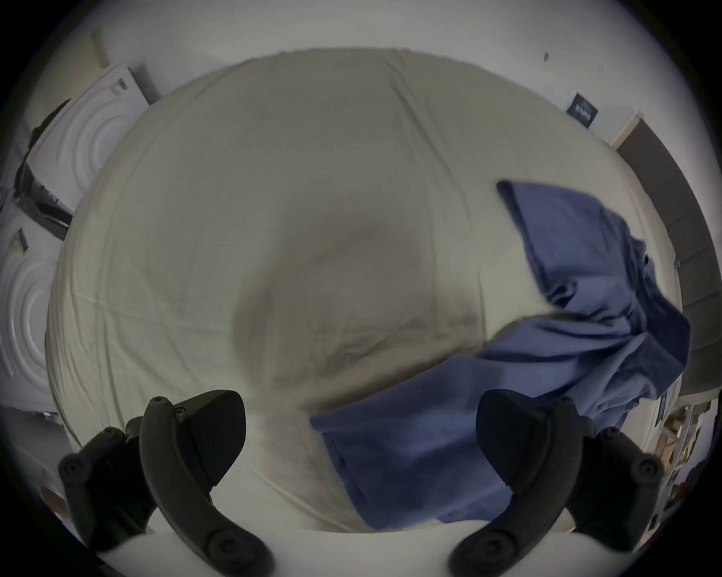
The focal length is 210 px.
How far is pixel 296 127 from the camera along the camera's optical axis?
0.179 metres

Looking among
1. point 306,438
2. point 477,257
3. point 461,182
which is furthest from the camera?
point 461,182

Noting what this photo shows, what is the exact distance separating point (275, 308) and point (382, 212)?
0.097 meters

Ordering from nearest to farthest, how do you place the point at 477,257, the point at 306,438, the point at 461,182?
the point at 306,438 → the point at 477,257 → the point at 461,182

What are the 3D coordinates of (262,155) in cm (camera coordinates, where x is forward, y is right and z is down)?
(16.4, -9.5, -12.8)

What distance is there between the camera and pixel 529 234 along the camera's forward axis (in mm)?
141

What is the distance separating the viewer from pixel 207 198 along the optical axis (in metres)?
0.151

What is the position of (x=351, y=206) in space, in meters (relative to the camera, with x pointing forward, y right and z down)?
(0.146, -0.007, -0.060)

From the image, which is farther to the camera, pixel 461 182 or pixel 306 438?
pixel 461 182

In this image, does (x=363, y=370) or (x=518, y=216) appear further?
(x=518, y=216)

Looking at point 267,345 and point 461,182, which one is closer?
point 267,345

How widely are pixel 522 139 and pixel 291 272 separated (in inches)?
13.70

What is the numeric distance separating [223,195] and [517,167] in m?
0.300

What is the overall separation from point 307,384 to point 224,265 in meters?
0.100

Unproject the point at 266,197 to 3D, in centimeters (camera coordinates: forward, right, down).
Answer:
(14.9, -7.5, -7.3)

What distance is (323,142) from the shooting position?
0.553 ft

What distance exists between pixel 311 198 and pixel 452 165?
0.426ft

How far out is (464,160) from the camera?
6.55 inches

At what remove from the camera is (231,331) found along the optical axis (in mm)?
119

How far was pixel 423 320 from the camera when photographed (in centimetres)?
12.2

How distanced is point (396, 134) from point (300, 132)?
0.322 feet

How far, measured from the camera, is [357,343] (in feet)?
0.389

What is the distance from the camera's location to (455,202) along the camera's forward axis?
149 mm
